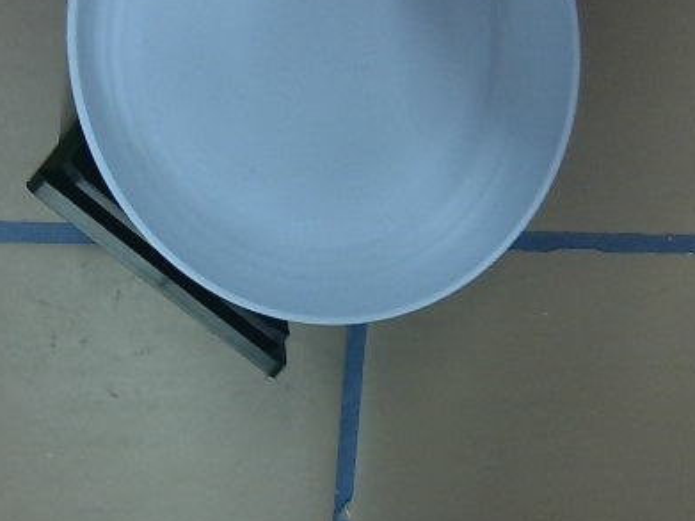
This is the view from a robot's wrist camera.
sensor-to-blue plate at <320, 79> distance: 33.4 cm.
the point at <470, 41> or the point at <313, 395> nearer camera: The point at <470, 41>.
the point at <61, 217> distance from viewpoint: 34.2 cm.
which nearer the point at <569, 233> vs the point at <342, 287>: The point at <342, 287>.
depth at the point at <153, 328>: 36.5 cm.
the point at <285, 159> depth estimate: 34.1 cm.
